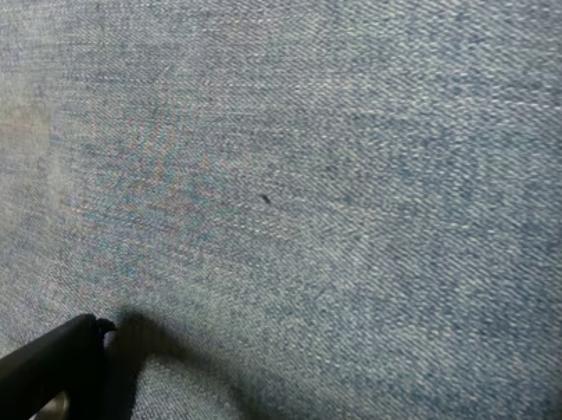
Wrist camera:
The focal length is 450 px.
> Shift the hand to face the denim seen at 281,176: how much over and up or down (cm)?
0.5 centimetres to the left / 3.3 centimetres up
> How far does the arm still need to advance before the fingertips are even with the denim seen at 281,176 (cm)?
1.0 centimetres
